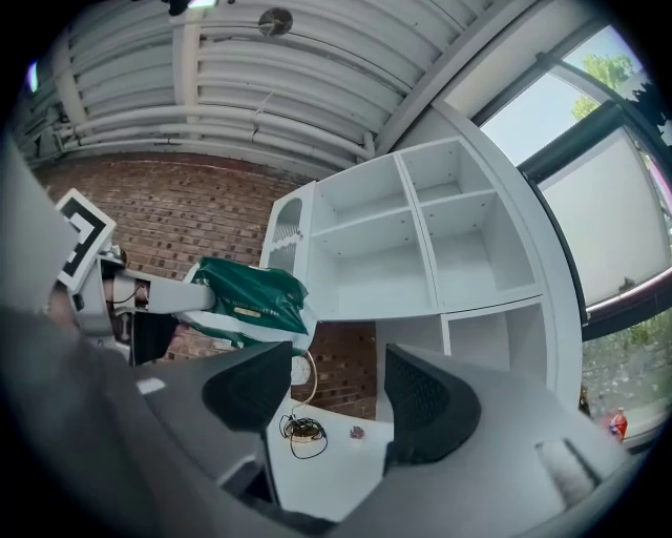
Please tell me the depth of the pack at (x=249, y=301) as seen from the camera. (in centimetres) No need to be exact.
16 cm
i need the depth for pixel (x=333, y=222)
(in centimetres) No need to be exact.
83 cm
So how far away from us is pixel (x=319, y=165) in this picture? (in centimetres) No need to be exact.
123 cm
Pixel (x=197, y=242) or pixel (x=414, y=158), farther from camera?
Pixel (x=197, y=242)
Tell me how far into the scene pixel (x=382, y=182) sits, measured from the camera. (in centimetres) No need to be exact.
69 cm
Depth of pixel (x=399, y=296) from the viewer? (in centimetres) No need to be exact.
61 cm
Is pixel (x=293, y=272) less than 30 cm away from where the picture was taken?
Nope
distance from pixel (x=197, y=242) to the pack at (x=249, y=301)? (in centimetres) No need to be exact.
104 cm
